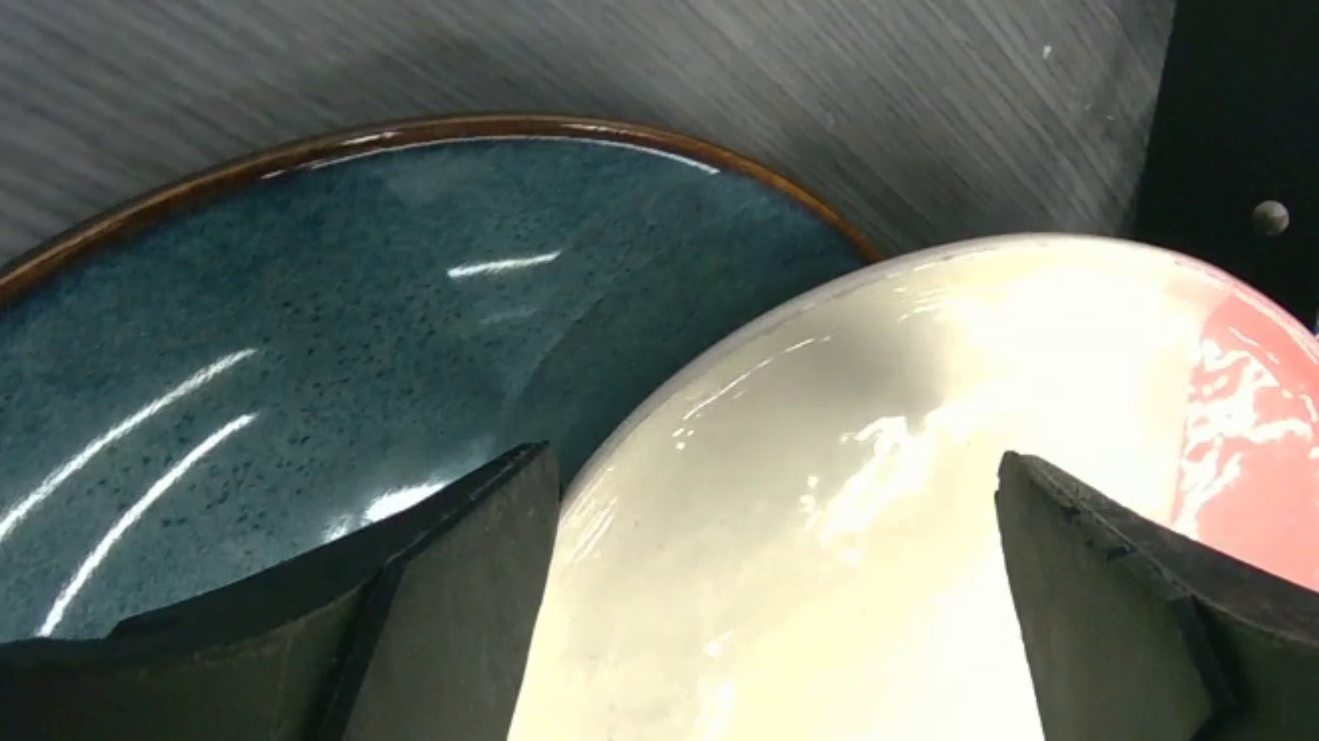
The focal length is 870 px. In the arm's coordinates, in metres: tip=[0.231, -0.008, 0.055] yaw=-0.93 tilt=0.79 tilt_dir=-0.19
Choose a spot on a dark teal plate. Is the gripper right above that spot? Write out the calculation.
Dark teal plate: pixel (409, 297)
Going straight down, the gripper lands at: (739, 435)
Error right in the image ≈ -0.048 m
Error up in the image ≈ 0.031 m
Image right, in the arm's axes = (cos(yaw), sin(yaw)) = (cos(-0.93), sin(-0.93)) = (0.598, -0.802)
Image up, in the arm's axes = (-sin(yaw), cos(yaw)) = (0.802, 0.598)
Move = error right · image right + error up · image up = -0.048 · (0.598, -0.802) + 0.031 · (0.802, 0.598) = (-0.004, 0.057) m
New position = tip + move = (0.231, -0.008) + (-0.004, 0.057) = (0.227, 0.049) m
Length of the move = √((-0.004)² + 0.057²) = 0.057 m
Lined up (within 0.02 m)? 0.057 ≥ 0.02, so no
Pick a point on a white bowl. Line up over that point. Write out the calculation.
White bowl: pixel (774, 673)
Going straight down, the gripper lands at: (739, 435)
Error right in the image ≈ 0.007 m
Error up in the image ≈ -0.058 m
Image right, in the arm's axes = (cos(yaw), sin(yaw)) = (cos(-0.93), sin(-0.93)) = (0.598, -0.802)
Image up, in the arm's axes = (-sin(yaw), cos(yaw)) = (0.802, 0.598)
Move = error right · image right + error up · image up = 0.007 · (0.598, -0.802) + (-0.058) · (0.802, 0.598) = (-0.042, -0.040) m
New position = tip + move = (0.231, -0.008) + (-0.042, -0.040) = (0.189, -0.048) m
Length of the move = √((-0.042)² + (-0.040)²) = 0.058 m
Already lined up (within 0.02 m)? 0.058 ≥ 0.02, so no
